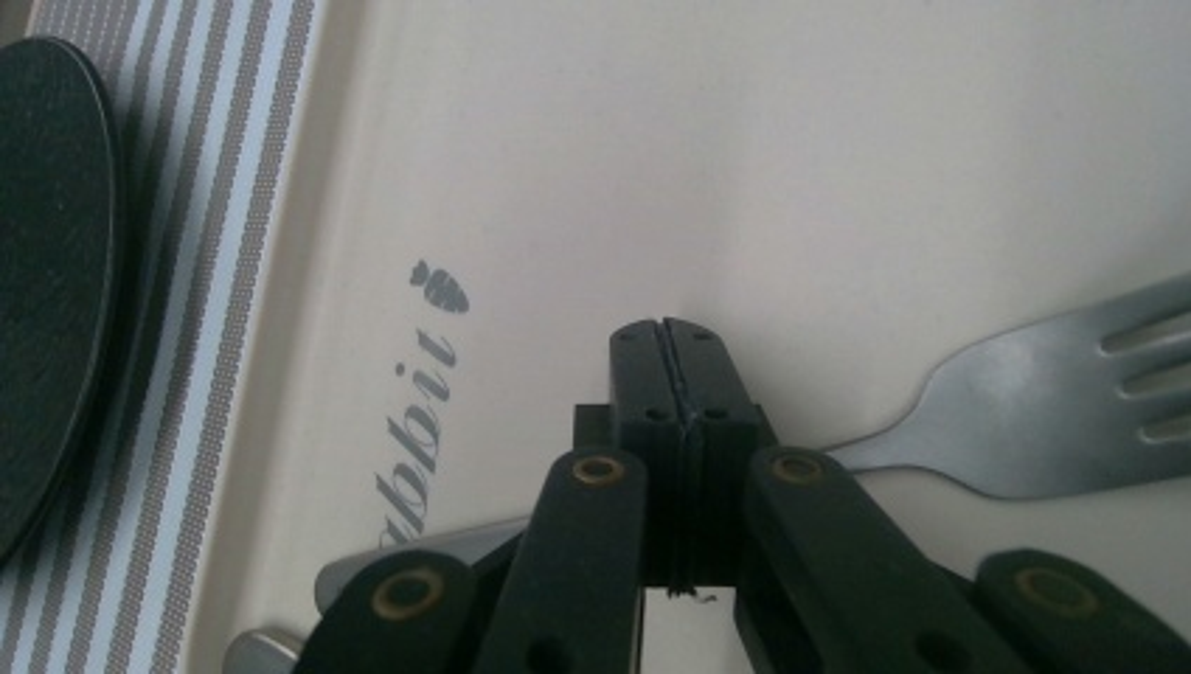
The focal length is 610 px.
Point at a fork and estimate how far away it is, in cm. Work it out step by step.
Location: (1037, 422)
Edge pixels: (1001, 335), (1051, 495)
Apparent span = √((1051 − 1001)² + (495 − 335)²) = 168 px
Actual span ≈ 2.3 cm
Distance from the camera = focal length × actual span / apparent span = 610 × 2.3 / 168 = 8.4 cm
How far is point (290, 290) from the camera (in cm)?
15.7
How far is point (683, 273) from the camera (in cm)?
11.3
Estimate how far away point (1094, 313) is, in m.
0.083
